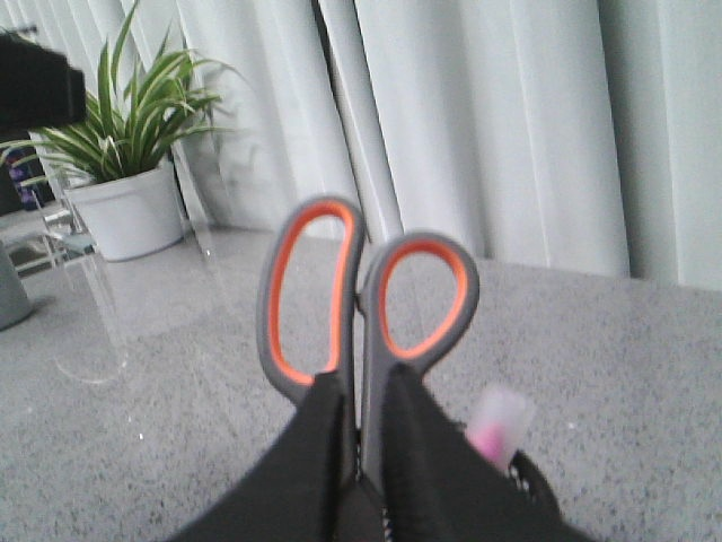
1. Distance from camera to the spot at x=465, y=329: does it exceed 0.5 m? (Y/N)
N
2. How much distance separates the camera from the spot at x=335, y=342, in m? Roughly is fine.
0.16 m
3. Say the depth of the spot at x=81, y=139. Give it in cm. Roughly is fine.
89 cm
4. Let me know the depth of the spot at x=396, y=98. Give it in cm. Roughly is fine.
59 cm
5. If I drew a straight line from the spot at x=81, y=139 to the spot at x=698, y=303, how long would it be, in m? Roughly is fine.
0.88 m
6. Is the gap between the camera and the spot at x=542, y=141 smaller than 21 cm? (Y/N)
N
